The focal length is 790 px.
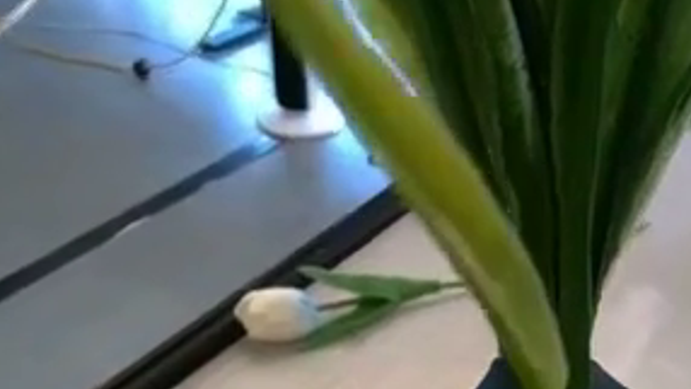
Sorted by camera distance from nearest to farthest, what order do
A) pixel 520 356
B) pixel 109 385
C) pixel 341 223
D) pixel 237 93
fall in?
pixel 520 356, pixel 109 385, pixel 341 223, pixel 237 93

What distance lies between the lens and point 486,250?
7.4 centimetres

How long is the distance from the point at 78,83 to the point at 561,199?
2682mm

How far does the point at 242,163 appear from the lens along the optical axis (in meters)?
2.19

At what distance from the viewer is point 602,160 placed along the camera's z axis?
0.08 meters

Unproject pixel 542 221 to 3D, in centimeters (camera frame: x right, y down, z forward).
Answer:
(2.1, 0.3, 8.3)

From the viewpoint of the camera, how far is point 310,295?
524mm

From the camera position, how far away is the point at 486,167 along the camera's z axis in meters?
0.08

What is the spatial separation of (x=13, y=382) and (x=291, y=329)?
1.27 m

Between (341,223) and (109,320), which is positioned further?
(109,320)

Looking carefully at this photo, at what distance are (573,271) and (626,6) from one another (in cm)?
2.8

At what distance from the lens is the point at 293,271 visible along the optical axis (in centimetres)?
53.8

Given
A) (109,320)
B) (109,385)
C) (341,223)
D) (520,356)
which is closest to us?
(520,356)

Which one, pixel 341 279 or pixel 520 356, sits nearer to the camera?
pixel 520 356

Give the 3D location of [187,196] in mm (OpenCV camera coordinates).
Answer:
(-393, 11, 2072)

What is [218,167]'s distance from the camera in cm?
217.8

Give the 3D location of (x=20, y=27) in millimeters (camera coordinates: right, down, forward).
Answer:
(-1118, -572, 2977)

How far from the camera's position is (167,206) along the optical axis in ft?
6.68

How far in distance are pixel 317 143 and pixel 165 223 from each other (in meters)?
0.51

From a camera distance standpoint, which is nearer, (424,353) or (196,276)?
(424,353)

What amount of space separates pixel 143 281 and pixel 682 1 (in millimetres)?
1800

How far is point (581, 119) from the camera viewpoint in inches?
3.19

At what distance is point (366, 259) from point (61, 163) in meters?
1.82
